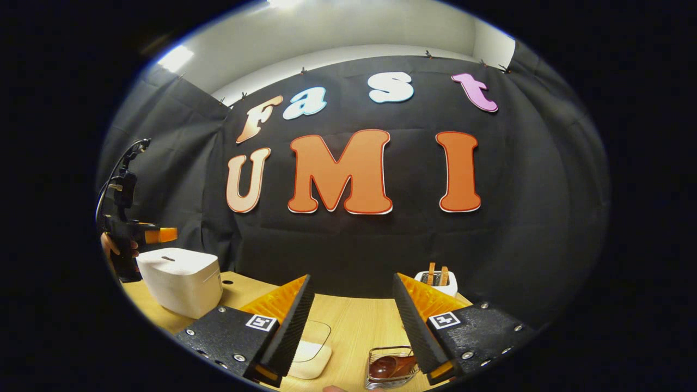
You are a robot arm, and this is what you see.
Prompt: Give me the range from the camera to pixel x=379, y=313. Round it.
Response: 44 cm

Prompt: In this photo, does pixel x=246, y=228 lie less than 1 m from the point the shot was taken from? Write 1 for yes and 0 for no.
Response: 1

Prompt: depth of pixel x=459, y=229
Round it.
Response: 50 cm

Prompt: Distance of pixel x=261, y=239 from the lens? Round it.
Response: 65 cm

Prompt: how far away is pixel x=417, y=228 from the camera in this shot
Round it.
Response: 53 cm

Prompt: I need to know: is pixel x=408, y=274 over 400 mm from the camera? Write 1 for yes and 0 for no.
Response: 1

